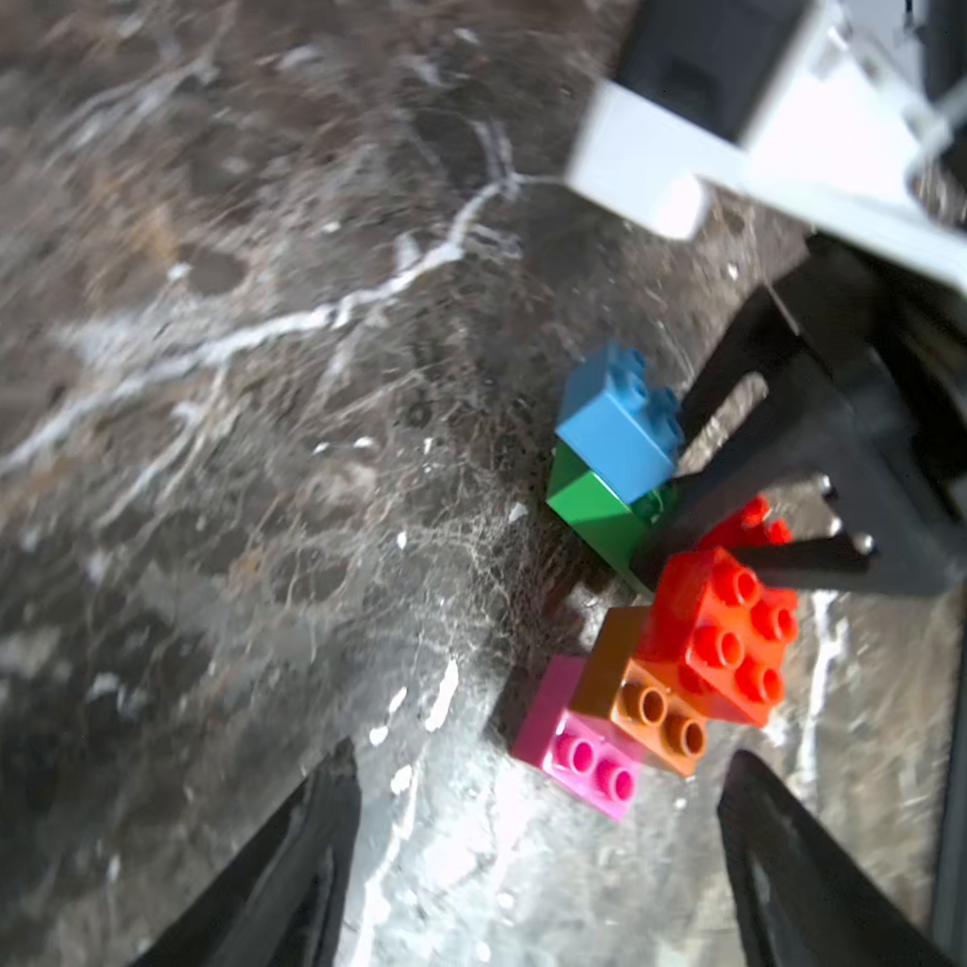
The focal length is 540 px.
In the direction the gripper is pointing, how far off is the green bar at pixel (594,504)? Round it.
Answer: 8 cm
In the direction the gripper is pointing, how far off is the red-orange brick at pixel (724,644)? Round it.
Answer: 4 cm
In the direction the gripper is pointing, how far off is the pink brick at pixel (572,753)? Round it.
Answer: 4 cm
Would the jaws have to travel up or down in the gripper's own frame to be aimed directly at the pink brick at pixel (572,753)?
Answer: down
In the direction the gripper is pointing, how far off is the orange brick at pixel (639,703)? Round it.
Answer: 4 cm
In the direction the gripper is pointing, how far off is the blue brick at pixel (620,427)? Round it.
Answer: 8 cm
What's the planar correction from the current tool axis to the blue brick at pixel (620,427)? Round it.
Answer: right by 2 cm, then up by 3 cm
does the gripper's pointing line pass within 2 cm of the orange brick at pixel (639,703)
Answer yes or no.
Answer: no
